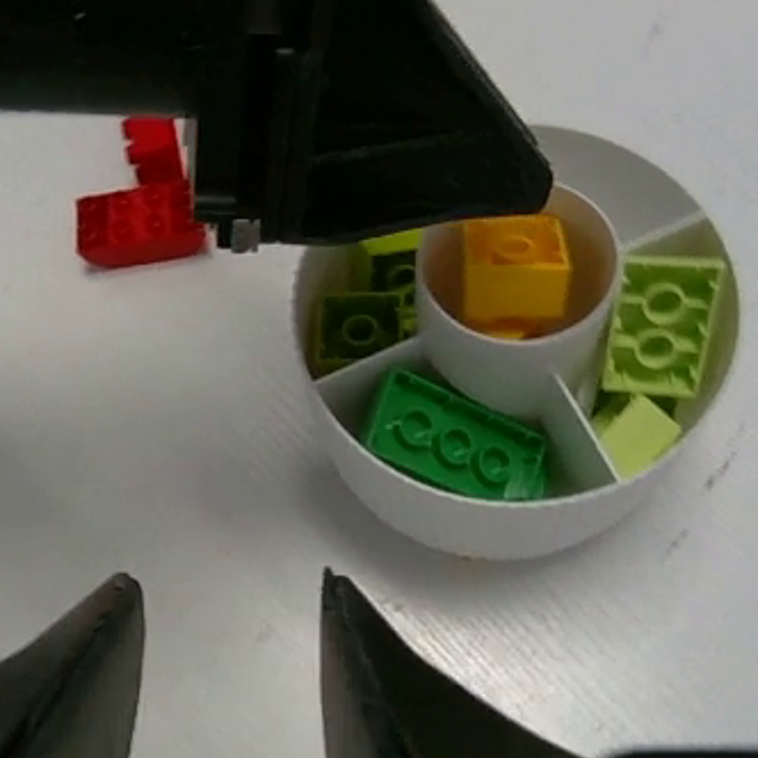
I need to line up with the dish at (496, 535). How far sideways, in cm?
Roughly 8.4cm right.
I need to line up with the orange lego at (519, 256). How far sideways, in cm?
Roughly 8.5cm right.
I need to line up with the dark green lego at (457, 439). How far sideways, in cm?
Roughly 7.2cm right.
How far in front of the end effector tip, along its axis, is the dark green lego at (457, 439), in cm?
About 13.2cm along the axis.
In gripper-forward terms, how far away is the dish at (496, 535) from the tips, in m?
Around 0.103m to go.
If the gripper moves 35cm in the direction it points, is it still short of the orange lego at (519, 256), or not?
no
